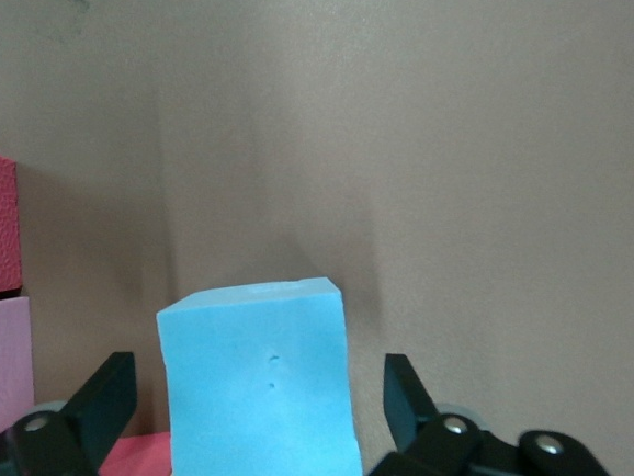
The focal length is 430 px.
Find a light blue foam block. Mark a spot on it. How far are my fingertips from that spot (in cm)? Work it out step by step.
Where the fingertips would meet: at (259, 378), depth ≈ 16.4 cm
Light blue foam block: at (255, 354), depth ≈ 13.8 cm
Ahead = object depth - fingertip depth = 13.8 - 16.4 = -2.6 cm
Right of the fingertips ≈ 0.0 cm
Down from the fingertips ≈ -1.8 cm
Total distance = √(ahead² + right² + down²) = √((-2.6)² + 0.0² + (-1.8)²) = 3.2 cm
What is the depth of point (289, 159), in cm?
19.7
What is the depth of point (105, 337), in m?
0.192
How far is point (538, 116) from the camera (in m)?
0.199
